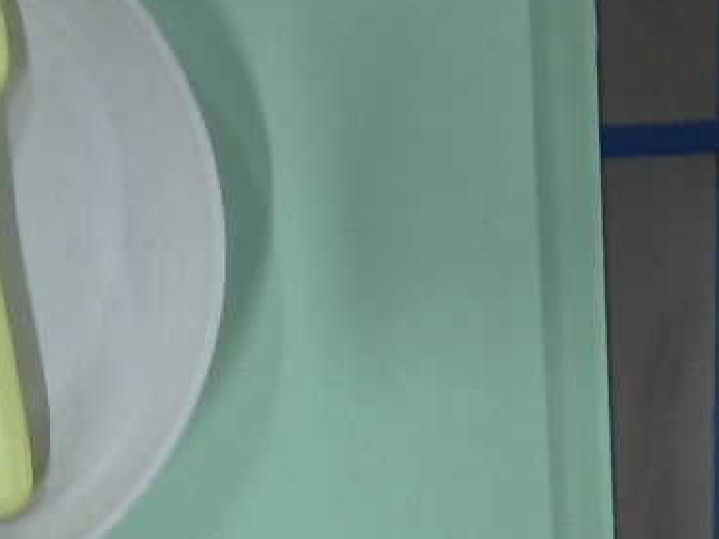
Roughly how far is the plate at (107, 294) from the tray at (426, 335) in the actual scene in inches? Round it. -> 4
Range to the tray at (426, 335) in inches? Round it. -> 11
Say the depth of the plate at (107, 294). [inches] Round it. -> 10
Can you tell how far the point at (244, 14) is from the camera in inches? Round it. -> 10
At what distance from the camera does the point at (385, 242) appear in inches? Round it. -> 10
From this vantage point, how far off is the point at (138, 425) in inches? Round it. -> 10
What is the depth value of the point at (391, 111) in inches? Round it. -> 10
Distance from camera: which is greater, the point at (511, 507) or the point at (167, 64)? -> point at (511, 507)
